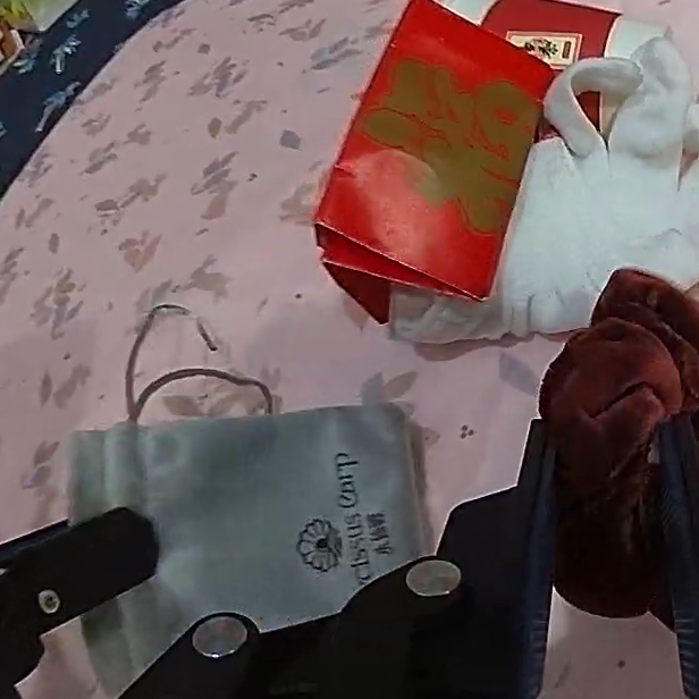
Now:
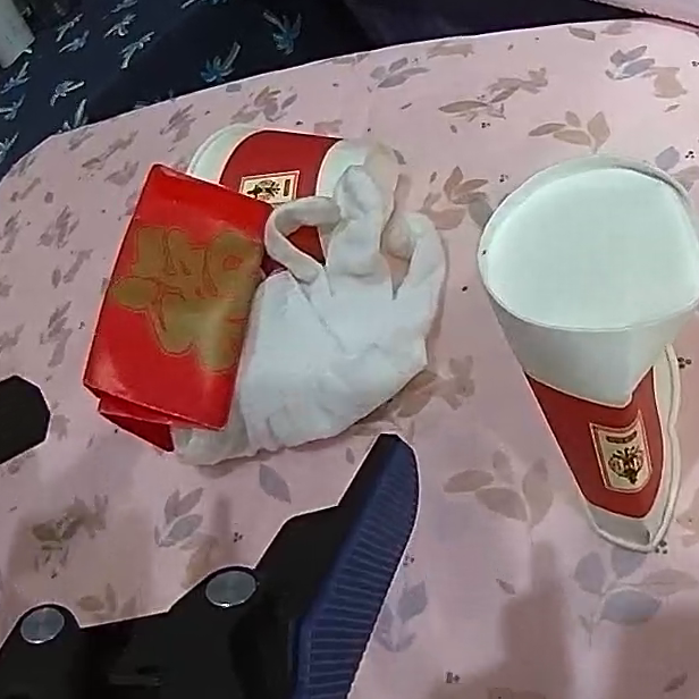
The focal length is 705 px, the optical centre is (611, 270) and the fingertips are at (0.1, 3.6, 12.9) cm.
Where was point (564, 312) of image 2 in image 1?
out of view
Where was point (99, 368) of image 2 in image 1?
[336, 207]
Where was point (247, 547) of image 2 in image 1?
[481, 444]
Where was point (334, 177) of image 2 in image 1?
[630, 47]
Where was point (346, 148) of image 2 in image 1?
[635, 22]
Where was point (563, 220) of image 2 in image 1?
out of view
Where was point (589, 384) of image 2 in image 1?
out of view
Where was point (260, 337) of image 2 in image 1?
[528, 205]
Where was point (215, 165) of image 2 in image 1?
[474, 14]
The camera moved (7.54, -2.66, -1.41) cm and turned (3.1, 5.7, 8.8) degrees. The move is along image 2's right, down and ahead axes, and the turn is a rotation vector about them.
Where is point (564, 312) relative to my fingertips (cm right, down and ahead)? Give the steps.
Same point in image 1: out of view, so can't triangulate
Depth ≈ 13.7 cm
Right of the camera = (x - centre x) * depth / focal length = (564 - 611) * 13.7 / 705 = -0.9 cm
Down from the camera = (y - centre y) * depth / focal length = (312 - 270) * 13.7 / 705 = 0.8 cm
Offset = (right, down, depth) - fingertips = (-0.9, 0.8, 13.7) - (0.1, 3.6, 12.9) = (-1.0, -2.8, 0.8) cm
Between the fingers? no
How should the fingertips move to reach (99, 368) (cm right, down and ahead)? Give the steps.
Same point in image 1: (336, 207)
Lens distortion: too large to triangulate
Depth ≈ 18.2 cm
Right of the camera ≈ -16.6 cm
Down from the camera ≈ 3.2 cm
Offset = (right, down, depth) - fingertips = (-16.6, 3.2, 18.2) - (0.1, 3.6, 12.9) = (-16.7, -0.4, 5.3) cm
Between the fingers? no
